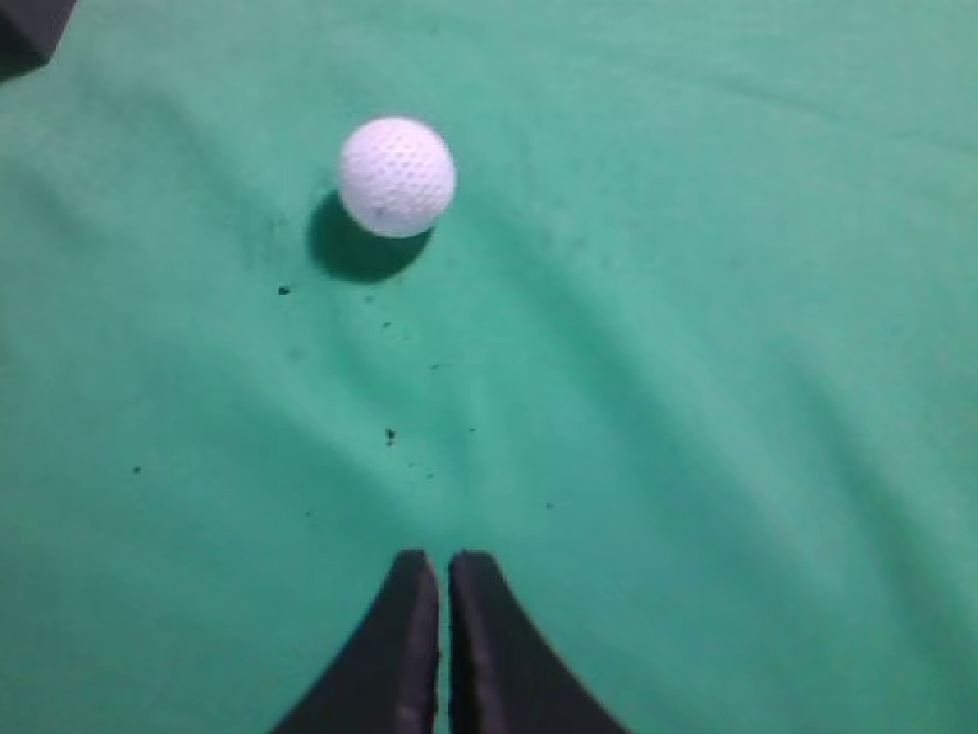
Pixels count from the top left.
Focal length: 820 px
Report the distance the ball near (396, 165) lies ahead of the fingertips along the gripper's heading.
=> About 17.1 cm along the axis.
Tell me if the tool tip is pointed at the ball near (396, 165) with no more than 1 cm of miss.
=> no
